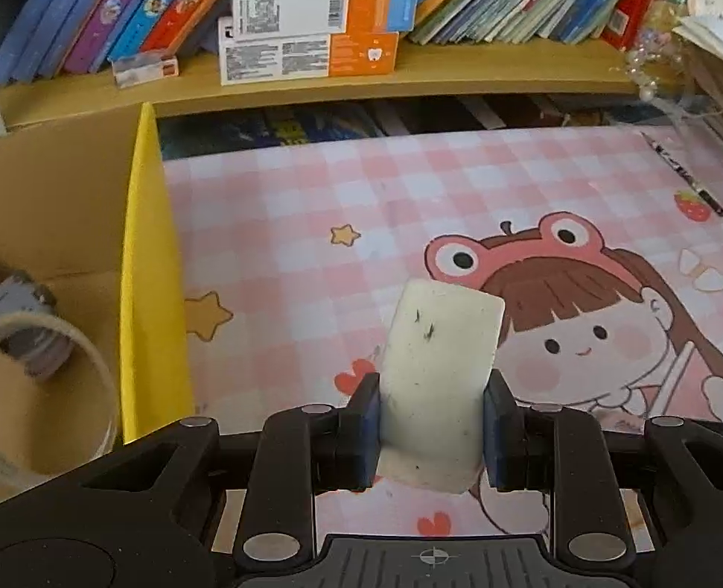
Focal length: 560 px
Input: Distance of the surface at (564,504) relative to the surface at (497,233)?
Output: about 0.331 metres
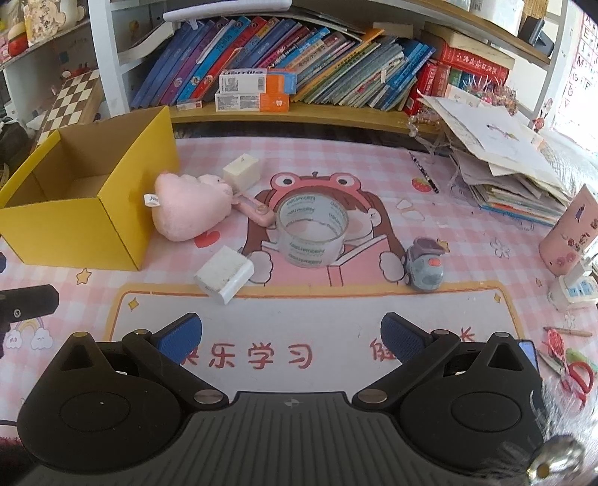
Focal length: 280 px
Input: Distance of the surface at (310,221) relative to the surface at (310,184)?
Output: about 0.081 metres
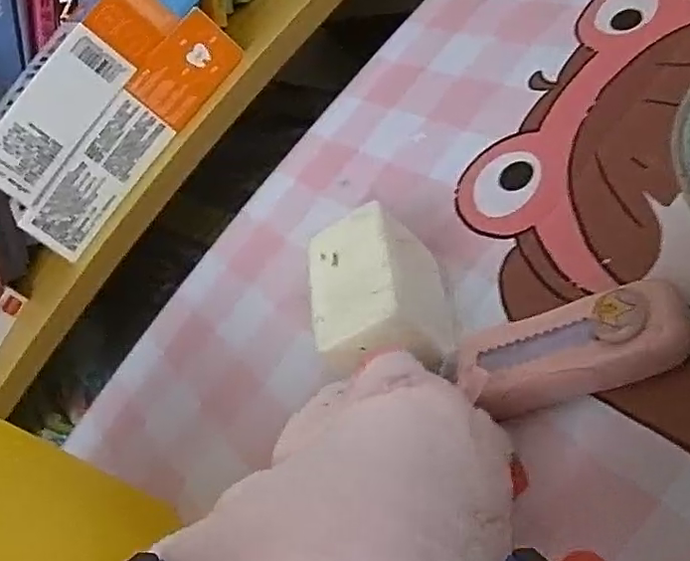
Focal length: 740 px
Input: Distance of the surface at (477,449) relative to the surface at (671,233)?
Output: about 0.100 metres
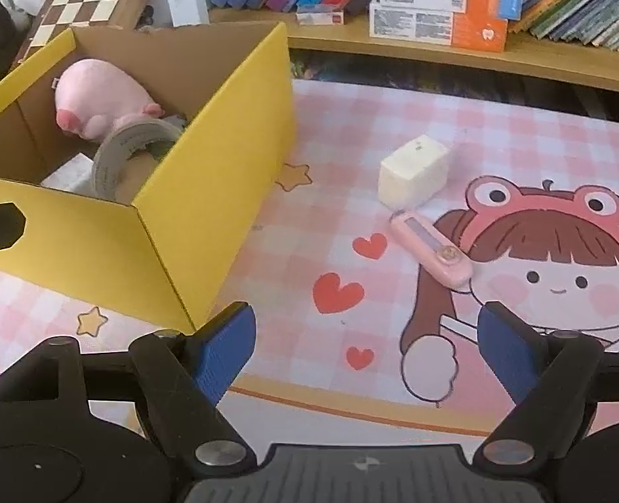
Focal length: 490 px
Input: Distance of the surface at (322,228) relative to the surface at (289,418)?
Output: about 0.150 metres
